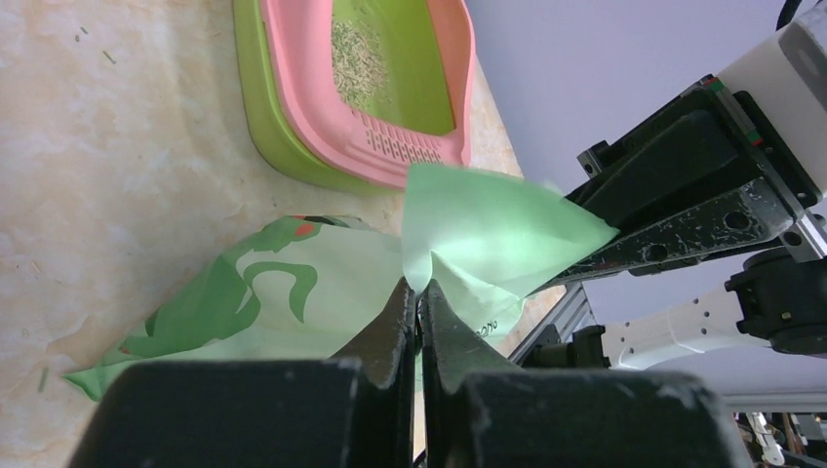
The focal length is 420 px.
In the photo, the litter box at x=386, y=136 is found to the left of the gripper.
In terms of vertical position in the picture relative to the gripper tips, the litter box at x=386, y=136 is further up.
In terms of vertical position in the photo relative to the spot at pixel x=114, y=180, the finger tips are further down.
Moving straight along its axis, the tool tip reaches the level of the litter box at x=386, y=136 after 26.6 cm.
